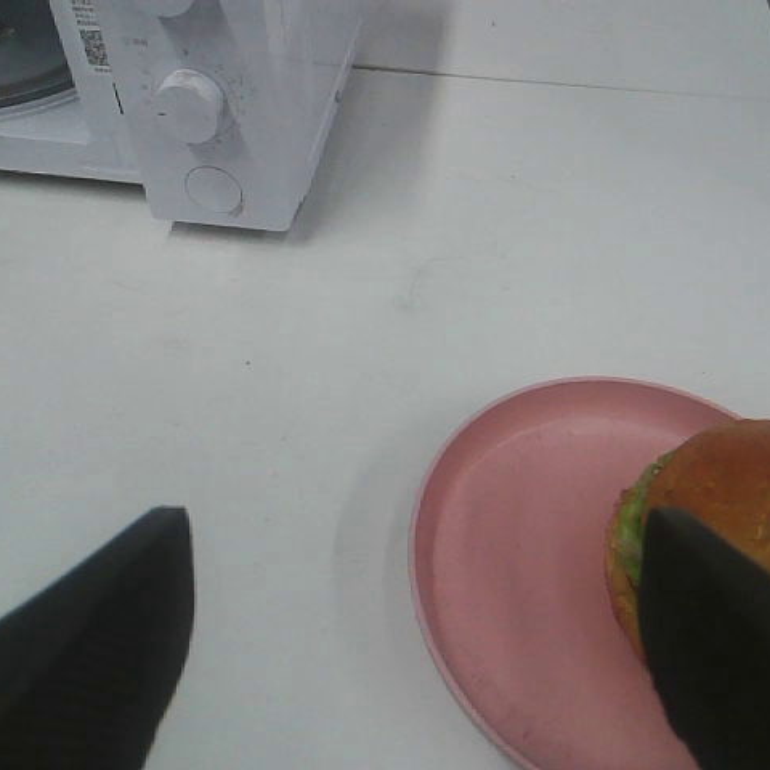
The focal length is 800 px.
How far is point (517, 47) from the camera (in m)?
0.731
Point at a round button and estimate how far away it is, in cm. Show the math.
Pixel: (186, 100)
Edge pixels: (174, 137), (204, 75)
Span in pixels = sqrt((204 - 174)^2 + (137 - 75)^2) = 69 px
Real span ≈ 4.0 cm
Distance = focal length * real span / span in pixels = 800 * 4.0 / 69 = 46.4 cm
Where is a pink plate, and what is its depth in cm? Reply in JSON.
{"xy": [528, 648], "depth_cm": 35.3}
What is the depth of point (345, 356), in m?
0.476
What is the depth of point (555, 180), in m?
0.599
